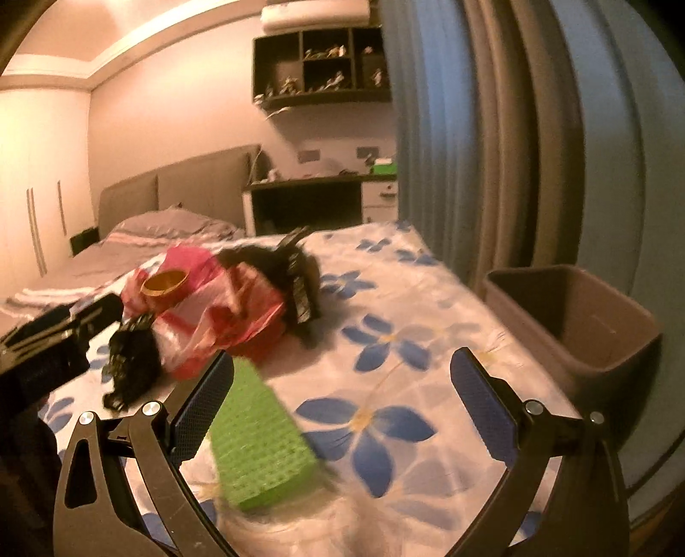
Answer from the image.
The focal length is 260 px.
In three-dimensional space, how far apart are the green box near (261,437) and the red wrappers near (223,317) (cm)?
12.8 cm

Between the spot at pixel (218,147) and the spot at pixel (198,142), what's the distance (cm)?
20.5 cm

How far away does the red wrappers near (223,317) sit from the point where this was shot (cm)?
23.3 cm

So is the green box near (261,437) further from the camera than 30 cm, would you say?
No

